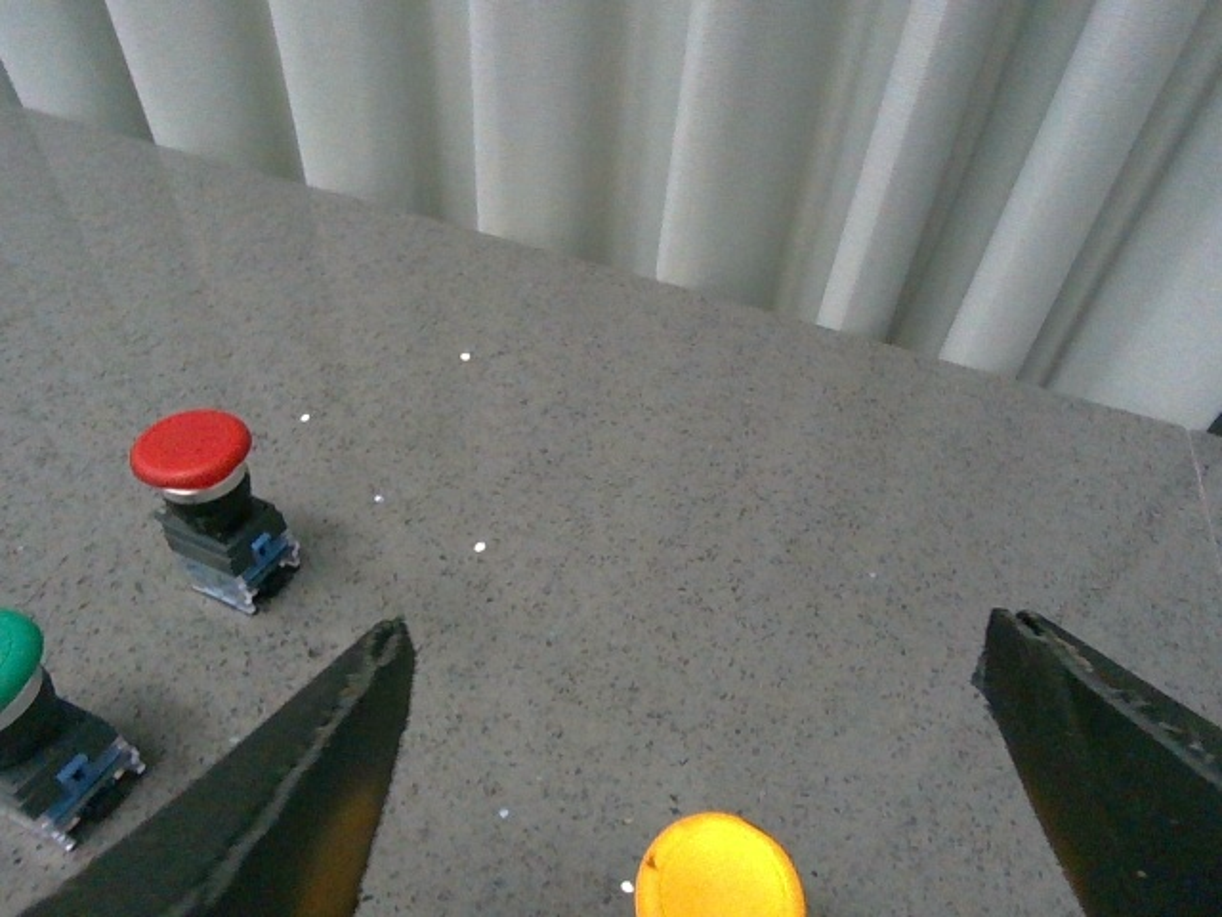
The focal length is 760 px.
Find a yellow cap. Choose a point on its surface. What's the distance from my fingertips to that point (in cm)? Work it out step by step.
Where the fingertips would meet: at (671, 638), depth ~ 10.0 cm
Yellow cap: at (720, 870), depth ~ 17.5 cm
Forward = object depth - fingertip depth = 17.5 - 10.0 = 7.5 cm
Right of the fingertips ~ 1.7 cm
Down from the fingertips ~ 7.1 cm
Straight-line distance = sqrt(forward**2 + right**2 + down**2) = sqrt(7.5**2 + 1.7**2 + 7.1**2) = 10.5 cm
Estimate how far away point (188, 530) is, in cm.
27.8
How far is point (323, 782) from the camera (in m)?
0.075
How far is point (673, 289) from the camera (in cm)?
52.7
